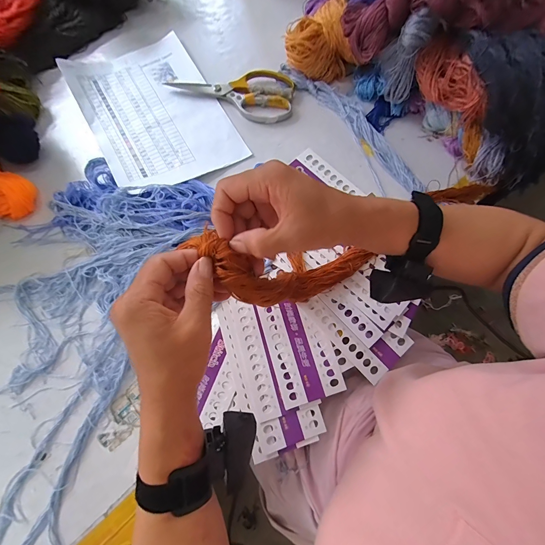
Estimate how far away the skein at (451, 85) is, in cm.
42.6
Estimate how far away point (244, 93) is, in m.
0.49
